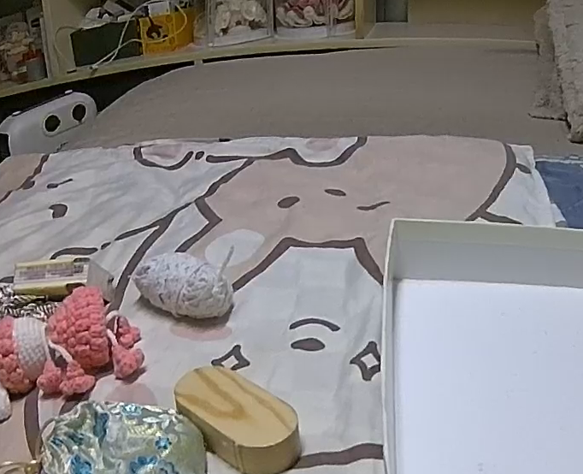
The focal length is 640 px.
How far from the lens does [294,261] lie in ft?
1.80

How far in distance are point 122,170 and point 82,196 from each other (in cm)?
6.7

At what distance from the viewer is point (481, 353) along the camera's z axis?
40.0cm

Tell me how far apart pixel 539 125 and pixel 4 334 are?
2.515 ft

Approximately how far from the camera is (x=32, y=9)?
4.876 feet

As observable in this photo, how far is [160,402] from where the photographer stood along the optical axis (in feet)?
1.33

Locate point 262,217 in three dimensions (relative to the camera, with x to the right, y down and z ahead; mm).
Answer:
(-29, -19, 632)

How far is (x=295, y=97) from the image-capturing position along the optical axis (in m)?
1.02

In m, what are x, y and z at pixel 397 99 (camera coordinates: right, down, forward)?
(0.158, -0.220, 0.987)

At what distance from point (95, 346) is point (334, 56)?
0.92 metres

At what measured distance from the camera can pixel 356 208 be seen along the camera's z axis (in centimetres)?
62.9

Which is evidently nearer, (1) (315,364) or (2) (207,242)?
(1) (315,364)

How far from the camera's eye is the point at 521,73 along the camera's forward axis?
3.549ft

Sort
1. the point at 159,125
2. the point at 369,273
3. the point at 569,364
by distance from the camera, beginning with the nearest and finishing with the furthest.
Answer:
1. the point at 569,364
2. the point at 369,273
3. the point at 159,125

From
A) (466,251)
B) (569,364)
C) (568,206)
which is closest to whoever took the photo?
(569,364)

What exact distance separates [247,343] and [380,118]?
0.55 metres

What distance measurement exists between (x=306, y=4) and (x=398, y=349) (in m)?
1.09

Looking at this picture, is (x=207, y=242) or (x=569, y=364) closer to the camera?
(x=569, y=364)

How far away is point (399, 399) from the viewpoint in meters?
0.37

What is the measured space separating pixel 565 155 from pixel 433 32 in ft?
2.09

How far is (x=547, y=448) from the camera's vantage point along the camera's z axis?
318 mm

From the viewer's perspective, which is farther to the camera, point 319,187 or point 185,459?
point 319,187

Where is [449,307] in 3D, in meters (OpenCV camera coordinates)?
(0.114, 0.051, 0.449)
